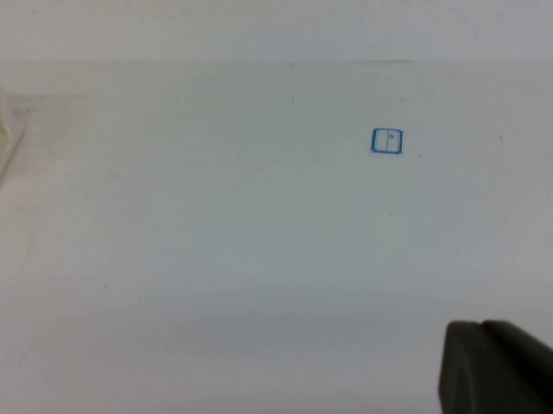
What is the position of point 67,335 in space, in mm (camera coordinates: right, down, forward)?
(-119, 73, 310)

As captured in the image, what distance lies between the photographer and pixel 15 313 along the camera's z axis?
1.058 feet

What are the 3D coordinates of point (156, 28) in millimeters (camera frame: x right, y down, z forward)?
(-119, -196, 556)

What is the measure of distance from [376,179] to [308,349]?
0.170 meters

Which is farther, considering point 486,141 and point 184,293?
point 486,141

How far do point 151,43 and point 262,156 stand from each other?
0.219 metres

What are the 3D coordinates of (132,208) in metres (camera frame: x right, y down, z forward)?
(-0.103, -0.003, 0.395)

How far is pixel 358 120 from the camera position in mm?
485

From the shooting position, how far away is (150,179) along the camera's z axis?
1.381ft

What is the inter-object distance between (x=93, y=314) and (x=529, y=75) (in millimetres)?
479

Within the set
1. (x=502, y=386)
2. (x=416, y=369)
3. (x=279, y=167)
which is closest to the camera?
(x=502, y=386)

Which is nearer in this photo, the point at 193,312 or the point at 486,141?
the point at 193,312

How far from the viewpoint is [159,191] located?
1.343 ft

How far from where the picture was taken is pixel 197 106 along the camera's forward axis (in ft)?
1.655

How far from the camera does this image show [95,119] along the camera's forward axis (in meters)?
0.488

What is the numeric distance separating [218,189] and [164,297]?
0.112 m

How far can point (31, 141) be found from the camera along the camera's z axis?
0.463 m

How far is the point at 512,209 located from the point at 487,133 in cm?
10.0

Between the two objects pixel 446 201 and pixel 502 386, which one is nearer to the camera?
pixel 502 386

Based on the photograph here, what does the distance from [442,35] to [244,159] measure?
27.4 cm

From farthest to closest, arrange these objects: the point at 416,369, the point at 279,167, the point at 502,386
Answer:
the point at 279,167
the point at 416,369
the point at 502,386

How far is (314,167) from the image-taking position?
1.417 feet

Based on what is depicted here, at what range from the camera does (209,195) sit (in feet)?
1.331
